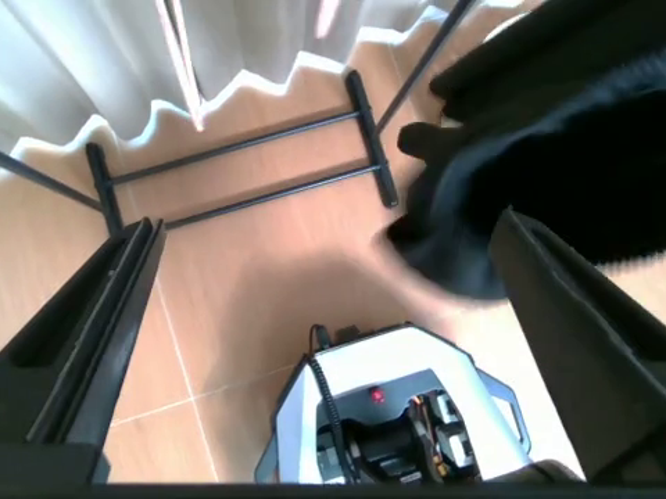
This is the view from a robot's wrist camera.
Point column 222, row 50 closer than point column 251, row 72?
yep

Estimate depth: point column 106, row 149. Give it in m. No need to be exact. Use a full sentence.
Point column 106, row 149 has a depth from the camera of 1.2 m.

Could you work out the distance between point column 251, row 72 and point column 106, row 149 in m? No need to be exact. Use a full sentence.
The segment joining point column 251, row 72 and point column 106, row 149 has a length of 0.5 m.

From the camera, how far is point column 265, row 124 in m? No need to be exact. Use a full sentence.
By my estimate, point column 265, row 124 is 1.3 m from the camera.

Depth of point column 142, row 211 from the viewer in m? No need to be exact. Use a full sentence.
The distance between the lens and point column 142, row 211 is 1.2 m.

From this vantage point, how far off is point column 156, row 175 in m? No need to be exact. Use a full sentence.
Point column 156, row 175 lies at roughly 1.2 m from the camera.

